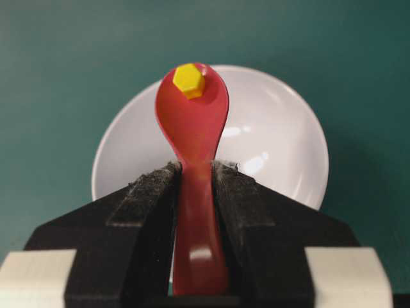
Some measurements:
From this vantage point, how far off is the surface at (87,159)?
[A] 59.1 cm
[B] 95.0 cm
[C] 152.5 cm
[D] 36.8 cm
D
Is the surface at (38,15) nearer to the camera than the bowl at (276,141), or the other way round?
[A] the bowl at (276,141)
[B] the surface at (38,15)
A
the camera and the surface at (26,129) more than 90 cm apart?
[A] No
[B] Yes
A
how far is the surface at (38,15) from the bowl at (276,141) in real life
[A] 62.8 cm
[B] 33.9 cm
B
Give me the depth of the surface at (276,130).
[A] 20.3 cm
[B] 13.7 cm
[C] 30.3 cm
C
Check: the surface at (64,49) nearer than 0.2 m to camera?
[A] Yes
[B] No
B
